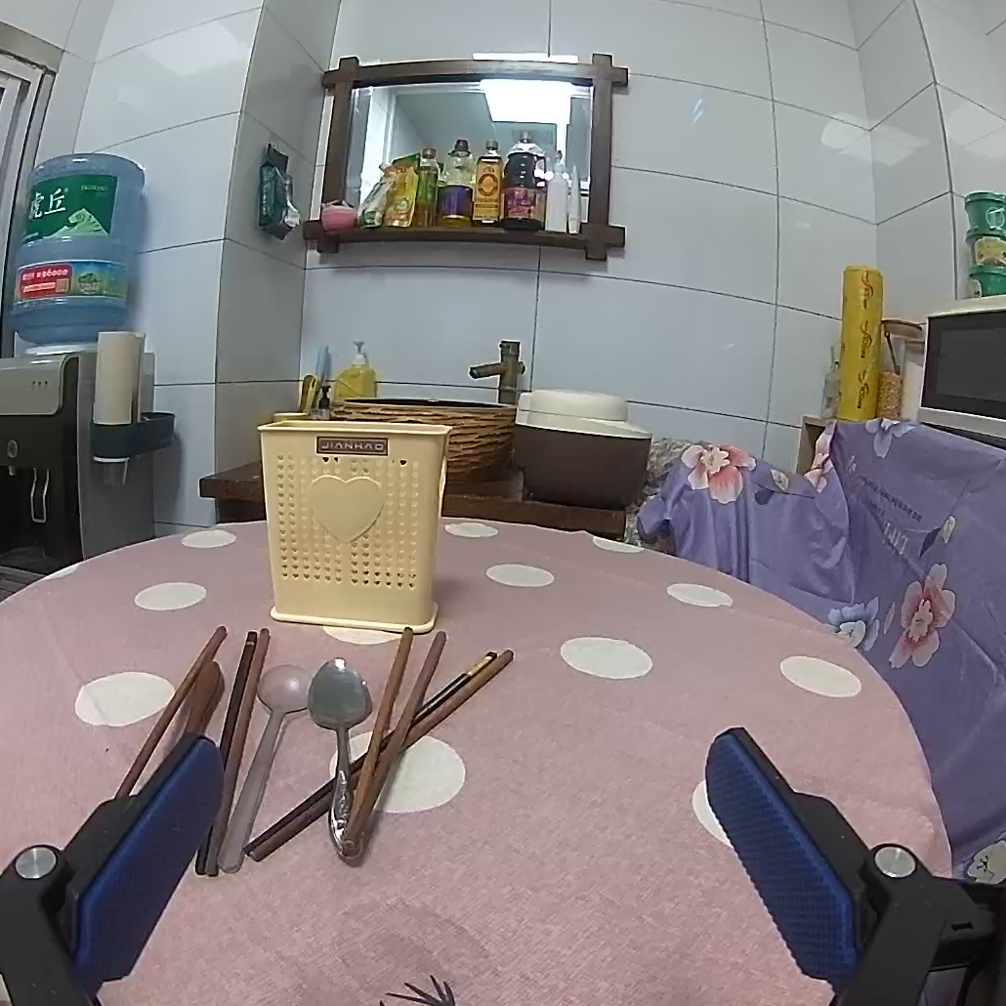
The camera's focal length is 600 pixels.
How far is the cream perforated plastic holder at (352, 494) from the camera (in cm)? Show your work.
True size ≈ 13.2 cm
Edge pixels: (267, 520), (438, 529)
Apparent size = sqrt((438 - 267)^2 + (529 - 520)^2) = 171 px
Distance from the camera = focal length * true size / apparent size = 600 * 13.2 / 171 = 46.3 cm
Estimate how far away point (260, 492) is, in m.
1.068
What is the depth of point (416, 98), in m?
1.208
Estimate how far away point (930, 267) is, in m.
0.893
